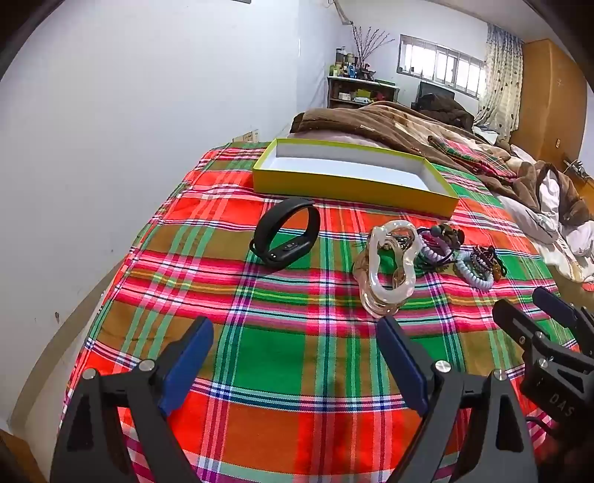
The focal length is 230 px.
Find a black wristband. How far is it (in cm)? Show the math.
Pixel: (291, 250)
Endpoints: (261, 259), (314, 204)
Size in the image = √((314 − 261)² + (259 − 204)²) = 76 px
Physical size ≈ 6.3 cm
Distance from the camera = focal length × physical size / size in the image = 230 × 6.3 / 76 = 19.1 cm
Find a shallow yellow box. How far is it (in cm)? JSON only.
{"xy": [397, 173], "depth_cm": 34.8}
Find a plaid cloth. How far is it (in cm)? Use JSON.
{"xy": [293, 395], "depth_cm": 11.9}
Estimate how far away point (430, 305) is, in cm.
16.4
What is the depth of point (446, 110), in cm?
156.0
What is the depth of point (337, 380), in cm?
12.6
